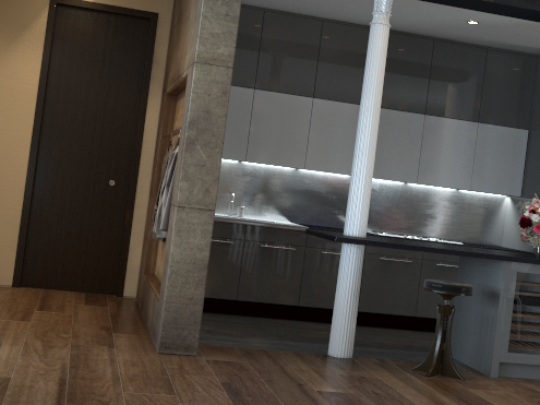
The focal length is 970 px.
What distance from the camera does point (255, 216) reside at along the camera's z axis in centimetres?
999

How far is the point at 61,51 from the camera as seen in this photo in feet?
31.3

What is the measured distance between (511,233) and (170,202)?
14.6ft

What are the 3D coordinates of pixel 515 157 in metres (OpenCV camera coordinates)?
(2.61, -0.47, 10.10)

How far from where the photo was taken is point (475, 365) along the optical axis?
7.62 meters

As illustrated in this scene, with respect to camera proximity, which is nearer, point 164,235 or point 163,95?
point 164,235

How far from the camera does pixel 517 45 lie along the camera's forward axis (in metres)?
9.71

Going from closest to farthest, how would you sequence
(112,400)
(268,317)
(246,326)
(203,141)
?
(112,400) → (203,141) → (246,326) → (268,317)

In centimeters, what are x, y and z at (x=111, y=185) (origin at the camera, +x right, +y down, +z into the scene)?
(-155, -17, 967)

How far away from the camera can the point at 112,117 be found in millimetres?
9655

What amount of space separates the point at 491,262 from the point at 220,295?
2764 mm

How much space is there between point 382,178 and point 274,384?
4104mm

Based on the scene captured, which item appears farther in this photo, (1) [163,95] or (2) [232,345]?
(1) [163,95]

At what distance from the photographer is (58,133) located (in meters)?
9.57

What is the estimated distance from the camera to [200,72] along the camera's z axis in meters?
6.78

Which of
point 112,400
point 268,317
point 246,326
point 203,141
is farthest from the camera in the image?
point 268,317

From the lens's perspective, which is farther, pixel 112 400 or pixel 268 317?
pixel 268 317

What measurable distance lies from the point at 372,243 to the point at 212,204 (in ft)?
3.97

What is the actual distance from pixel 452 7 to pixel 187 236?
328 cm

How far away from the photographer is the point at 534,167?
32.6 ft

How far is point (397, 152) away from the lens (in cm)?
986

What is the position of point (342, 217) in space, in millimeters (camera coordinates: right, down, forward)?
(759, 160, 10158)

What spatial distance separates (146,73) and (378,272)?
299 cm
